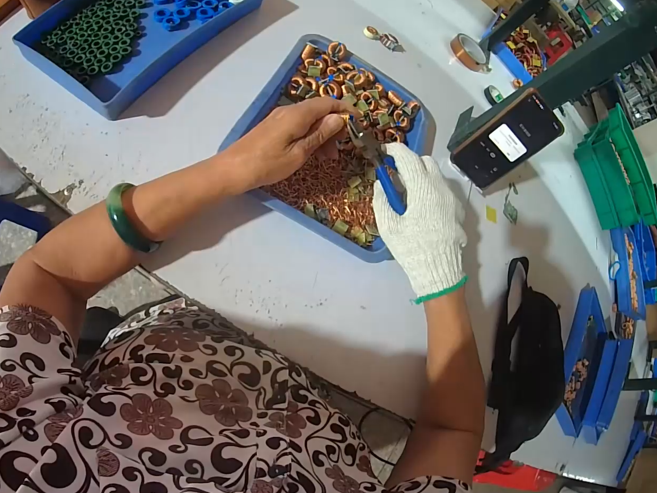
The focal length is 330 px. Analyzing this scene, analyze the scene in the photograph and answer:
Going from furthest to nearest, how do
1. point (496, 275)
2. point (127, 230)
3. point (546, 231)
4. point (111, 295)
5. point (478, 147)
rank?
point (111, 295), point (546, 231), point (496, 275), point (478, 147), point (127, 230)

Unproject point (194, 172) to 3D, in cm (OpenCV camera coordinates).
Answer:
(-11.4, -6.4, 25.9)

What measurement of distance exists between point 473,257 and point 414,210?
0.237m

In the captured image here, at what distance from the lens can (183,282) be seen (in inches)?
11.55

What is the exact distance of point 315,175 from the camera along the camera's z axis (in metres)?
0.368

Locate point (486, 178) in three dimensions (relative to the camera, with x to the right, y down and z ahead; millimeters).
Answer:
(238, -99, 438)

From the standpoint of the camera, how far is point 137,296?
903mm

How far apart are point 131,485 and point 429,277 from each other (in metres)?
0.289

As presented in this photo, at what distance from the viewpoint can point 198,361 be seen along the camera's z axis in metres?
0.239

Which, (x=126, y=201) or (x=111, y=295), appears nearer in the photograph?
(x=126, y=201)

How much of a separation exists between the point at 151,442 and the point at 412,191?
292mm

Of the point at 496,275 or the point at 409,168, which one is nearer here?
the point at 409,168

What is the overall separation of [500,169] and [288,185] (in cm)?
30.7

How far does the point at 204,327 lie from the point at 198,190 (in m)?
0.202

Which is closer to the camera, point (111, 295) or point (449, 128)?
point (449, 128)

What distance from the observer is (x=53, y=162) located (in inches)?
9.85

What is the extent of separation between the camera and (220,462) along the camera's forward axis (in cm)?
16.6

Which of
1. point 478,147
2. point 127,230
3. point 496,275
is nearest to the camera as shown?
point 127,230

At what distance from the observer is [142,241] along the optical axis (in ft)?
0.813

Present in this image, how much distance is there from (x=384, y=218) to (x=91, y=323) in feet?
1.741

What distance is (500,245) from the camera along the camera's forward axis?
0.509m

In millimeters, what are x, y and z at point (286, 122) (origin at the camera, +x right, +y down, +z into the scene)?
(-34, -104, 259)

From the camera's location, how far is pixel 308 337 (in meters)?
0.337
